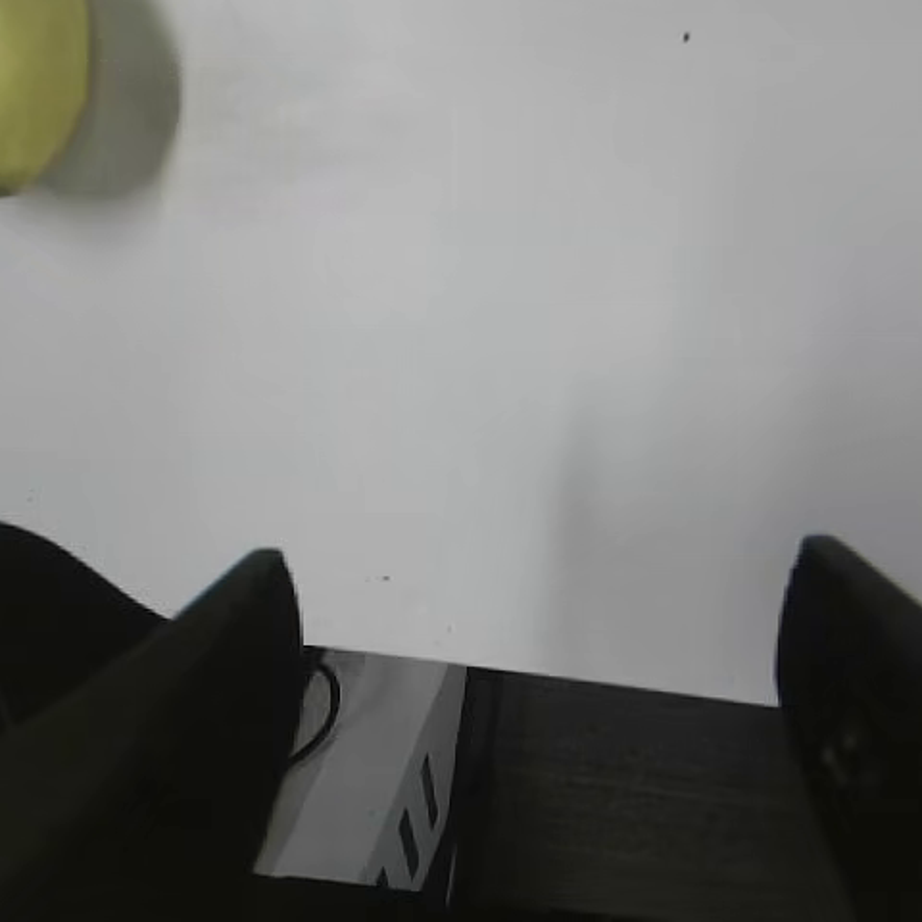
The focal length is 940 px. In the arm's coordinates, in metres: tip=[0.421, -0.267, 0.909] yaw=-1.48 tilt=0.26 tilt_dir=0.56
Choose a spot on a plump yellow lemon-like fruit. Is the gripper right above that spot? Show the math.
Plump yellow lemon-like fruit: at (2, 87)
Spot straight below the gripper: (596, 422)
Error right in the image: about -0.132 m
Error up in the image: about 0.082 m
Image right, in the arm's axes = (cos(yaw), sin(yaw)) = (cos(-1.48), sin(-1.48)) = (0.091, -0.996)
Image up, in the arm's axes = (-sin(yaw), cos(yaw)) = (0.996, 0.091)
Move = error right * image right + error up * image up = -0.132 * (0.091, -0.996) + 0.082 * (0.996, 0.091) = (0.070, 0.139) m
New position = tip + move = (0.421, -0.267) + (0.070, 0.139) = (0.491, -0.128) m
Length of the move = sqrt(0.070^2 + 0.139^2) = 0.156 m
Lined up (within 0.02 m)? 0.156 >= 0.02, so no
